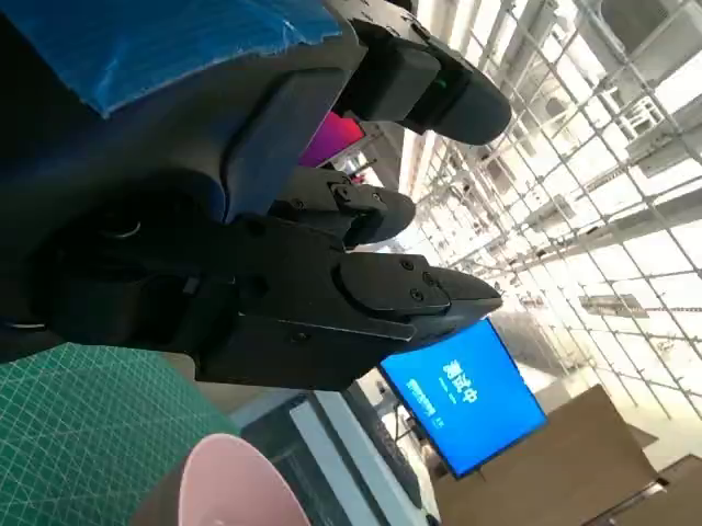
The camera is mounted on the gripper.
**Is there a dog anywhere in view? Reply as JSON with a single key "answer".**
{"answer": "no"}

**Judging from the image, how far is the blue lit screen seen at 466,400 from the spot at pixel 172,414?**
0.97 metres

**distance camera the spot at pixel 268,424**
1.22 metres

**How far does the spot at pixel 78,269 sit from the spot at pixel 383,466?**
1.17 metres

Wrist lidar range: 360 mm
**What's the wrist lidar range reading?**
360 mm

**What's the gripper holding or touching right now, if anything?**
Nothing that I can see

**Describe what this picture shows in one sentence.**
A black robotic hand with blue tape on it reaches over a green gridded mat and a pink cup-like object, with a lit blue screen, brown cardboard-like panels and a wire mesh in the bright room behind.

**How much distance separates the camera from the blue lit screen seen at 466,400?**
1.23 metres

